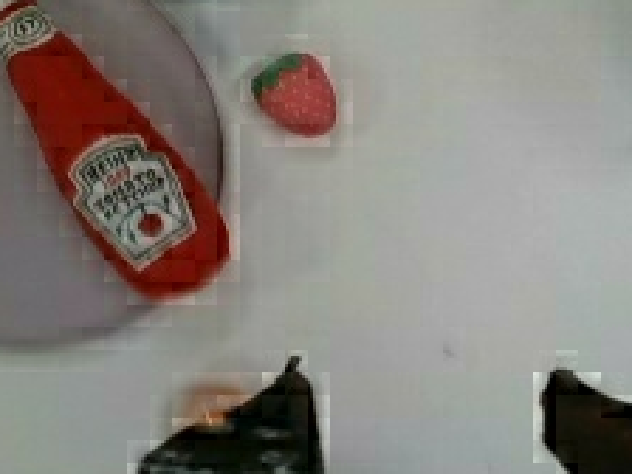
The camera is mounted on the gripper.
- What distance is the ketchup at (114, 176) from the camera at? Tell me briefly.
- Approximately 18.1 inches.
